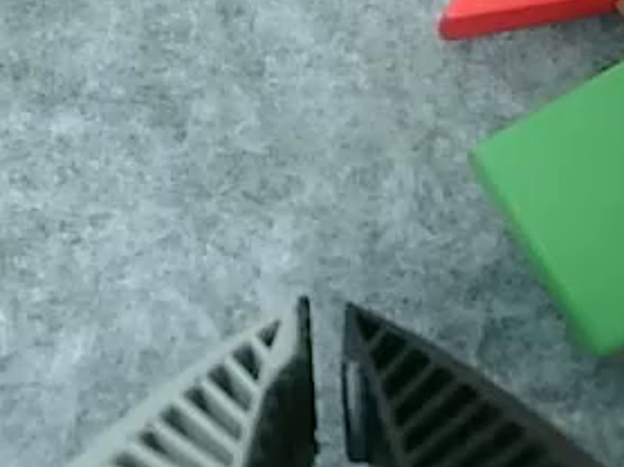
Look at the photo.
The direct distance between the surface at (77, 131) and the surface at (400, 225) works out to 5.4 centimetres.
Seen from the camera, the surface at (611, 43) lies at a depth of 16.5 centimetres.
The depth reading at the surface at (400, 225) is 16.4 centimetres.
